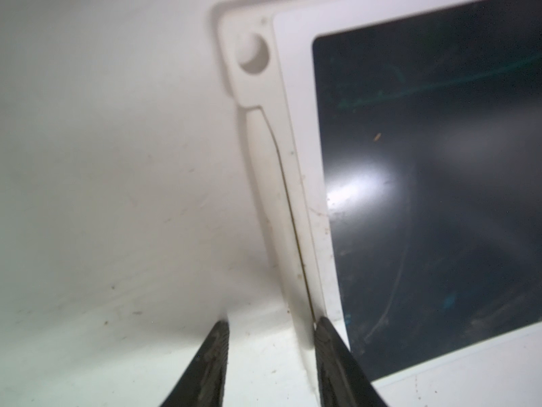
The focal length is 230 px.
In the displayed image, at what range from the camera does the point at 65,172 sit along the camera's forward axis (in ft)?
0.201

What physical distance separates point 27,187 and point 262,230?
0.218ft

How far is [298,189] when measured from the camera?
7.7 centimetres

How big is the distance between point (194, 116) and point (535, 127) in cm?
11.9

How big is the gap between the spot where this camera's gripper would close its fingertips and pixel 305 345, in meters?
0.019

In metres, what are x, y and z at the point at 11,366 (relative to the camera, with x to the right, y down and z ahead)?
(-0.095, 0.056, 0.084)

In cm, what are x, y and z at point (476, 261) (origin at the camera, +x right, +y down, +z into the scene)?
(9.1, 2.4, 10.0)

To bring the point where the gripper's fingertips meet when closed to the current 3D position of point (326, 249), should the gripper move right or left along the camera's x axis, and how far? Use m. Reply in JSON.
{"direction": "right", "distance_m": 0.020}

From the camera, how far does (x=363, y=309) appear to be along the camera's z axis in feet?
0.328

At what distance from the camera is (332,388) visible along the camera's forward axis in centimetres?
7.5

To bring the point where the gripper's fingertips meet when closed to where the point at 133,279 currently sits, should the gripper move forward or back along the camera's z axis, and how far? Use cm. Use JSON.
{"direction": "back", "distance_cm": 2.0}

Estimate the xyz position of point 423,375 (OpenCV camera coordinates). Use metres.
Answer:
(0.085, 0.089, 0.127)

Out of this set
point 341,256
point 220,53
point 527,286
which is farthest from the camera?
point 527,286

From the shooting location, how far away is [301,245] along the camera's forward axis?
0.084 meters

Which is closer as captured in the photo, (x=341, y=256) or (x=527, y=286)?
(x=341, y=256)

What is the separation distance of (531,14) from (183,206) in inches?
4.82

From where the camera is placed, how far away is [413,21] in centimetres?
6.5

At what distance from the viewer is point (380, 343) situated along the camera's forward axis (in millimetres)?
110

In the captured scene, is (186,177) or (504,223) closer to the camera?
(186,177)

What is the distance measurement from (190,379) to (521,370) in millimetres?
198

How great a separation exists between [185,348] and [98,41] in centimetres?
10.0

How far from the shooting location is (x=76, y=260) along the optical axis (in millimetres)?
72

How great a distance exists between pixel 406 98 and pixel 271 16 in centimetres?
4.7

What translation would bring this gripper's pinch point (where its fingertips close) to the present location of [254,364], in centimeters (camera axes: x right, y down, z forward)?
(-0.8, 1.7, 0.5)

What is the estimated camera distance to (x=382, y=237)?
8.9 centimetres

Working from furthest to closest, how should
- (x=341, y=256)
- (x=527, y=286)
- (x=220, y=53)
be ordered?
(x=527, y=286)
(x=341, y=256)
(x=220, y=53)

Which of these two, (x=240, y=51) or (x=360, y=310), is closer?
(x=240, y=51)
